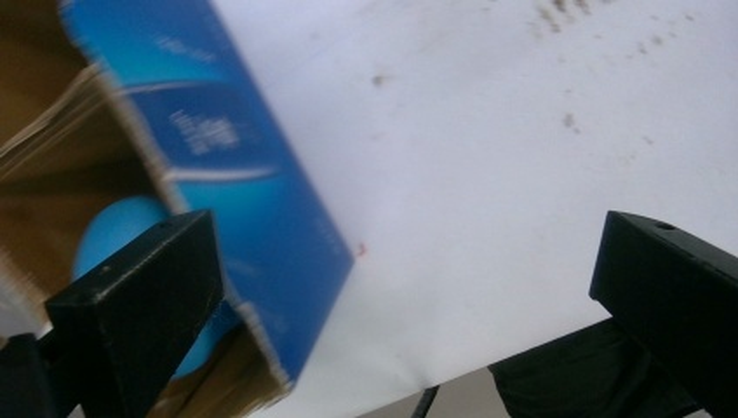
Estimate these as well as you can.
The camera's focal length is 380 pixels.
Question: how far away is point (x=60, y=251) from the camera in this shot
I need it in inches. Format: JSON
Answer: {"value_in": 7.6}

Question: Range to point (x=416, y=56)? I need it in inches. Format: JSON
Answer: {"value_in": 11.0}

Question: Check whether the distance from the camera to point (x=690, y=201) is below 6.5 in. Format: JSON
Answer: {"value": false}

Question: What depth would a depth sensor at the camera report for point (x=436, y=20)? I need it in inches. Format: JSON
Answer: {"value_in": 10.7}

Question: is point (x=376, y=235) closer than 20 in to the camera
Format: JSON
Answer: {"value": true}

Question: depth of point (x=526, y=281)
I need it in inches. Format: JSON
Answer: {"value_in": 12.2}

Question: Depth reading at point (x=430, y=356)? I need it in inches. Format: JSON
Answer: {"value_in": 13.2}

